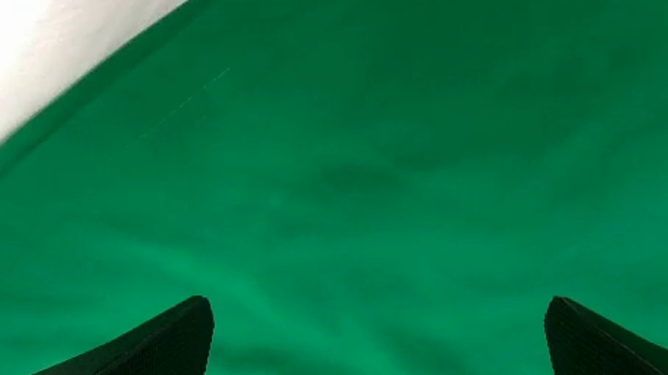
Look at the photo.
### Right or left: which way to slide the gripper toward the green cloth at pixel (471, 103)?
right

